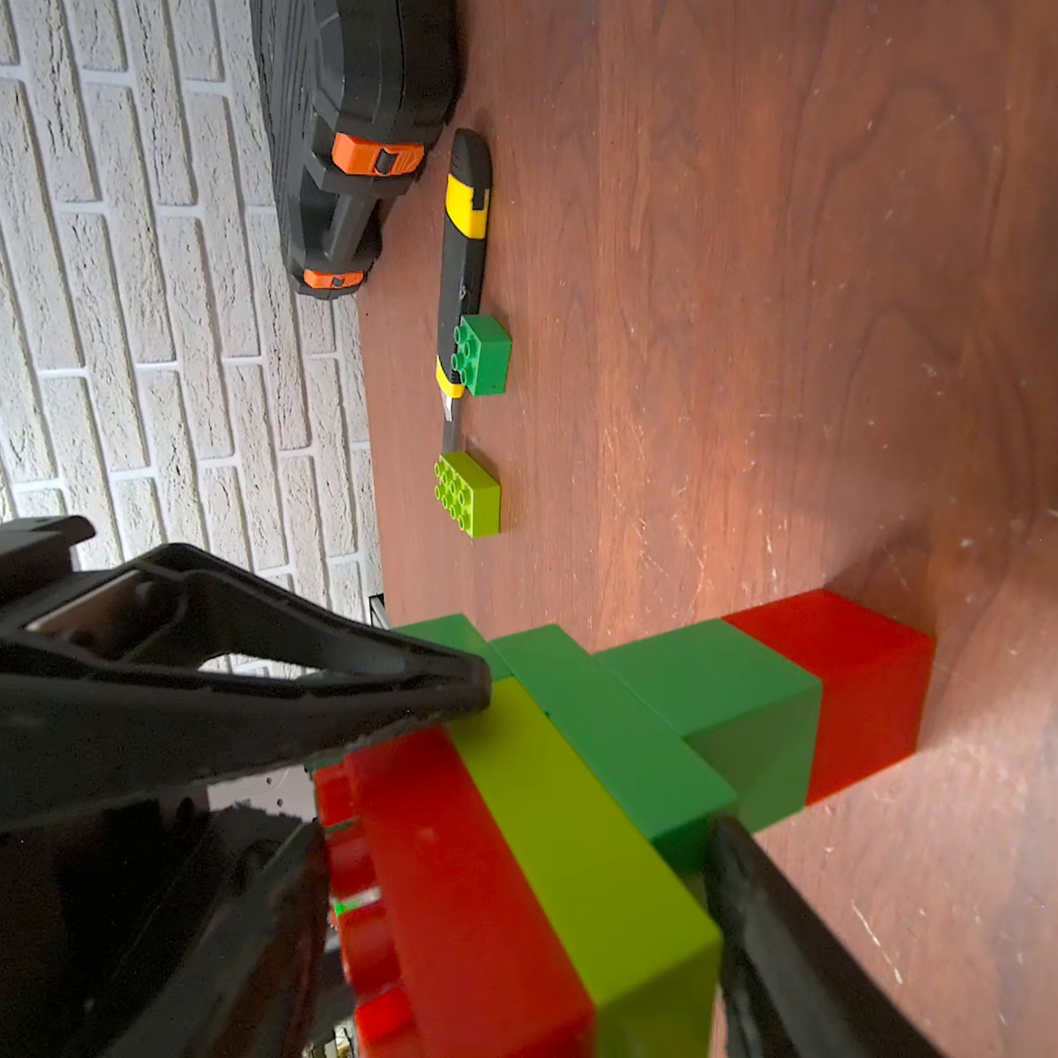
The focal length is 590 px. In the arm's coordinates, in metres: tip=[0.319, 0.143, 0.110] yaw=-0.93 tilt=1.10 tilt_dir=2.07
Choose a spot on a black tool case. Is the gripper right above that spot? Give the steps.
Black tool case: at (356, 120)
Going straight down, the gripper lands at: (756, 752)
Gap right in the picture ≈ -0.314 m
Gap up in the picture ≈ 0.166 m
Picture right, in the arm's axes = (cos(yaw), sin(yaw)) = (cos(-0.93), sin(-0.93)) = (0.598, -0.802)
Picture up, in the arm's axes = (-sin(yaw), cos(yaw)) = (0.802, 0.598)
Move = gap right × picture right + gap up × picture up = -0.314 × (0.598, -0.802) + 0.166 × (0.802, 0.598) = (-0.055, 0.351) m
Goal = tip + move = (0.319, 0.143) + (-0.055, 0.351) = (0.264, 0.494) m
Length of the move = √((-0.055)² + 0.351²) = 0.355 m
Lined up (within 0.02 m)? 0.355 ≥ 0.02, so no
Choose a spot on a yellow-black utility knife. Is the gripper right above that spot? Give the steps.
Yellow-black utility knife: at (465, 246)
Going straight down, the gripper lands at: (756, 752)
Gap right in the picture ≈ -0.262 m
Gap up in the picture ≈ 0.103 m
Picture right, in the arm's axes = (cos(yaw), sin(yaw)) = (cos(-0.93), sin(-0.93)) = (0.598, -0.802)
Picture up, in the arm's axes = (-sin(yaw), cos(yaw)) = (0.802, 0.598)
Move = gap right × picture right + gap up × picture up = -0.262 × (0.598, -0.802) + 0.103 × (0.802, 0.598) = (-0.074, 0.272) m
Goal = tip + move = (0.319, 0.143) + (-0.074, 0.272) = (0.245, 0.415) m
Length of the move = √((-0.074)² + 0.272²) = 0.282 m
Lined up (within 0.02 m)? 0.282 ≥ 0.02, so no
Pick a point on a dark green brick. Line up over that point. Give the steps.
Dark green brick: at (485, 353)
Going straight down, the gripper lands at: (756, 752)
Gap right in the picture ≈ -0.233 m
Gap up in the picture ≈ 0.053 m
Picture right, in the arm's axes = (cos(yaw), sin(yaw)) = (cos(-0.93), sin(-0.93)) = (0.598, -0.802)
Picture up, in the arm's axes = (-sin(yaw), cos(yaw)) = (0.802, 0.598)
Move = gap right × picture right + gap up × picture up = -0.233 × (0.598, -0.802) + 0.053 × (0.802, 0.598) = (-0.097, 0.219) m
Goal = tip + move = (0.319, 0.143) + (-0.097, 0.219) = (0.222, 0.362) m
Length of the move = √((-0.097)² + 0.219²) = 0.240 m
Lined up to begin with (within 0.02 m)? 0.240 ≥ 0.02, so no
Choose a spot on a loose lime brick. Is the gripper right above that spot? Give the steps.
Loose lime brick: at (471, 494)
Going straight down, the gripper lands at: (756, 752)
Gap right in the picture ≈ -0.258 m
Gap up in the picture ≈ -0.027 m (as if seen from straight overhead; perspective puts the point's pixel above the landing spot)
Picture right, in the arm's axes = (cos(yaw), sin(yaw)) = (cos(-0.93), sin(-0.93)) = (0.598, -0.802)
Picture up, in the arm's axes = (-sin(yaw), cos(yaw)) = (0.802, 0.598)
Move = gap right × picture right + gap up × picture up = -0.258 × (0.598, -0.802) + (-0.027) × (0.802, 0.598) = (-0.176, 0.191) m
Goal = tip + move = (0.319, 0.143) + (-0.176, 0.191) = (0.143, 0.334) m
Length of the move = √((-0.176)² + 0.191²) = 0.260 m
Lined up (within 0.02 m)? 0.260 ≥ 0.02, so no
